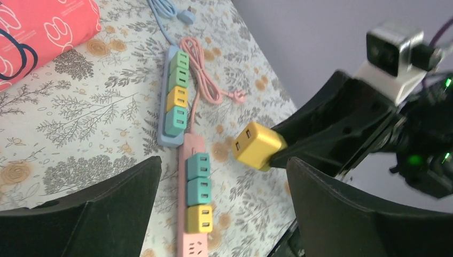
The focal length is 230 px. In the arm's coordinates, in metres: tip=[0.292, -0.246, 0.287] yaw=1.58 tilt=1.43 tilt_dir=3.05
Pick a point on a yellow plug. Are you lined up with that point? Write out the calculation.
Yellow plug: pixel (258, 142)
Where the gripper would land, going straight down: (121, 218)
Error right in the image ≈ 0.057 m
Error up in the image ≈ 0.042 m
Image right, in the arm's axes = (cos(yaw), sin(yaw)) = (cos(1.58), sin(1.58)) = (-0.009, 1.000)
Image up, in the arm's axes = (-sin(yaw), cos(yaw)) = (-1.000, -0.009)
Move = error right * image right + error up * image up = 0.057 * (-0.009, 1.000) + 0.042 * (-1.000, -0.009) = (-0.043, 0.057) m
Target = tip + move = (0.292, -0.246) + (-0.043, 0.057) = (0.249, -0.189) m
Length of the move = sqrt((-0.043)^2 + 0.057^2) = 0.071 m
Lined up (within 0.02 m)? 0.071 >= 0.02, so no
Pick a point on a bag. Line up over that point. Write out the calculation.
Bag: pixel (46, 26)
Where the gripper would land, going straight down: (121, 218)
Error right in the image ≈ -0.175 m
Error up in the image ≈ 0.235 m
Image right, in the arm's axes = (cos(yaw), sin(yaw)) = (cos(1.58), sin(1.58)) = (-0.009, 1.000)
Image up, in the arm's axes = (-sin(yaw), cos(yaw)) = (-1.000, -0.009)
Move = error right * image right + error up * image up = -0.175 * (-0.009, 1.000) + 0.235 * (-1.000, -0.009) = (-0.233, -0.177) m
Target = tip + move = (0.292, -0.246) + (-0.233, -0.177) = (0.059, -0.423) m
Length of the move = sqrt((-0.233)^2 + (-0.177)^2) = 0.293 m
Lined up before the move (within 0.02 m)? 0.293 >= 0.02, so no
